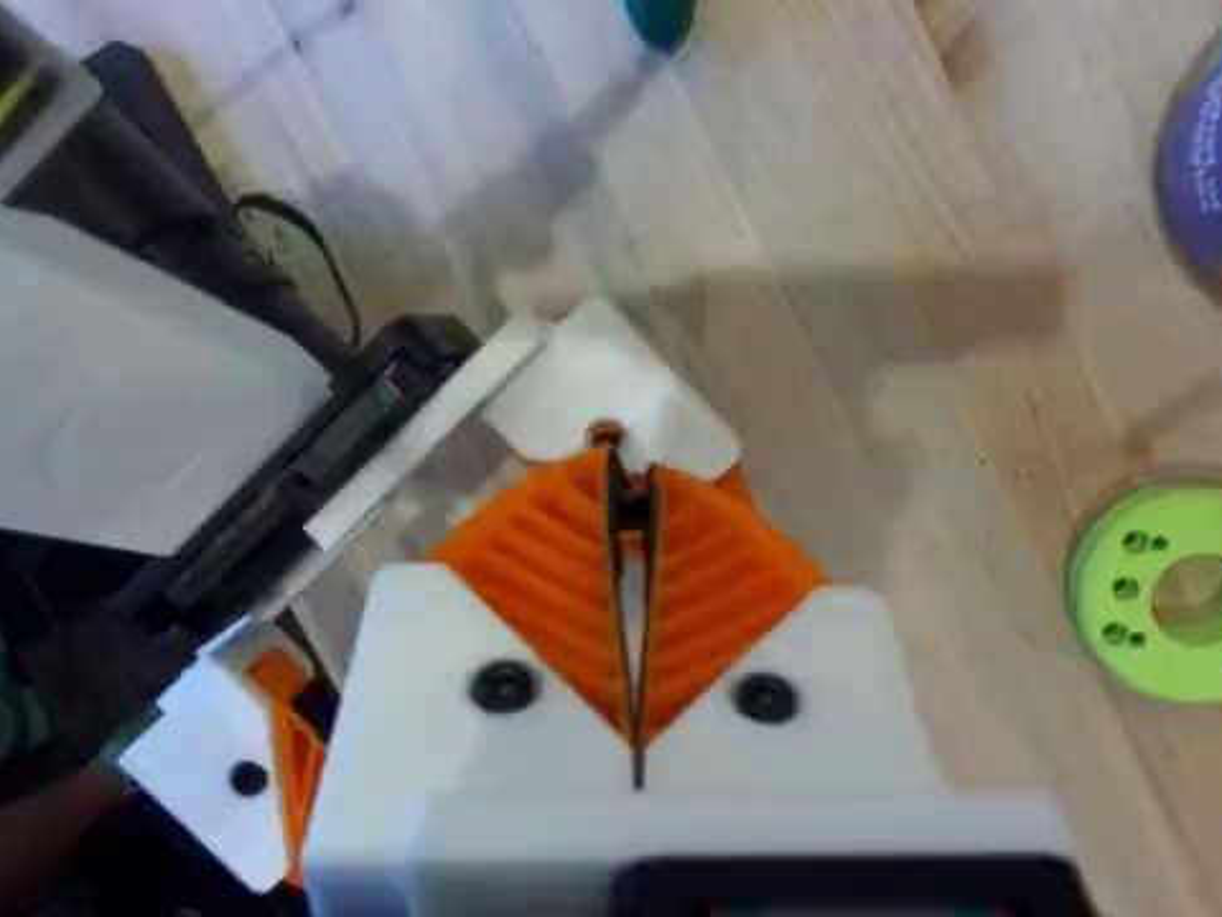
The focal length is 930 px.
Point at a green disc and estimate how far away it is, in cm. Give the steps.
Position in the image: (1210, 658)
Edge pixels: (1189, 702), (1200, 488)
Size in the image = sqrt((1200 - 1189)^2 + (702 - 488)^2) = 214 px
Real size: about 8.6 cm
Distance from the camera = focal length * real size / size in the image = 930 * 8.6 / 214 = 37.4 cm
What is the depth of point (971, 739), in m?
0.40
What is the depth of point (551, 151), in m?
0.39
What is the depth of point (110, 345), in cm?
16.4
